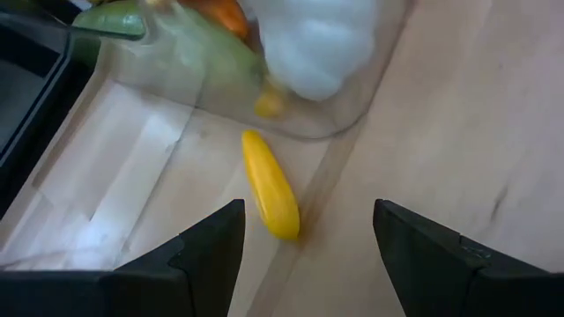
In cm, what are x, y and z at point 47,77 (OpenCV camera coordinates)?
(-20.0, -7.0, 23.7)

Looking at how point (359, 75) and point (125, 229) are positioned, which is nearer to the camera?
point (359, 75)

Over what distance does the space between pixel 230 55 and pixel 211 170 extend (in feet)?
0.22

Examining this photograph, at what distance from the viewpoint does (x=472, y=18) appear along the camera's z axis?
141 millimetres

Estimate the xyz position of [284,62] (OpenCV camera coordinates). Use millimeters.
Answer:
(0, -46, 131)

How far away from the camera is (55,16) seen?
9.28 inches

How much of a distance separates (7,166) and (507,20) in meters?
0.35

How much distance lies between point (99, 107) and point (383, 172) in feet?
0.75

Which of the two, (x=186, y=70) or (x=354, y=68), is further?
(x=186, y=70)

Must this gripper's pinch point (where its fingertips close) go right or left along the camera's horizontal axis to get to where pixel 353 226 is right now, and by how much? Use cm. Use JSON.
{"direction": "right", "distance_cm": 2.2}

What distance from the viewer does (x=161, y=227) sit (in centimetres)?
17.1

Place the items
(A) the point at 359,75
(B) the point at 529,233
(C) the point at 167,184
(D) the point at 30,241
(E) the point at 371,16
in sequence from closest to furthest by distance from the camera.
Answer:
(B) the point at 529,233 → (E) the point at 371,16 → (A) the point at 359,75 → (C) the point at 167,184 → (D) the point at 30,241

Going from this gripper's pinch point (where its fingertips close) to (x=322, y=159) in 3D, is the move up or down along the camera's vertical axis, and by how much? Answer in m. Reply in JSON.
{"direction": "up", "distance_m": 0.020}

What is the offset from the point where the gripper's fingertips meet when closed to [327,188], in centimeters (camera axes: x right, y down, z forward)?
(1.1, -0.5, 3.2)

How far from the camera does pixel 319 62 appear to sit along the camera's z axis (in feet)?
0.41

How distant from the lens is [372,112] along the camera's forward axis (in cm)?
14.5

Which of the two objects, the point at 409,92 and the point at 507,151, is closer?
the point at 507,151

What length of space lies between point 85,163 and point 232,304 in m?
0.16

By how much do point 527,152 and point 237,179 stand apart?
135 millimetres

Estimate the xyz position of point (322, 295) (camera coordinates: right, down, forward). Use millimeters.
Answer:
(17, 60, 127)

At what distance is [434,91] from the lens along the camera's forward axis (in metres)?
0.14

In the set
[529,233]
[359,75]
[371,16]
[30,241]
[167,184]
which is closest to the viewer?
[529,233]

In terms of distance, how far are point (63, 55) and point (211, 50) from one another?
7.05 inches

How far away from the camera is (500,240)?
4.30 inches

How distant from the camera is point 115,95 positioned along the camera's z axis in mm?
230

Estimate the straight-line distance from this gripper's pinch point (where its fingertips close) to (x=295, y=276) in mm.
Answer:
43

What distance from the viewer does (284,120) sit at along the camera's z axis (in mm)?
161
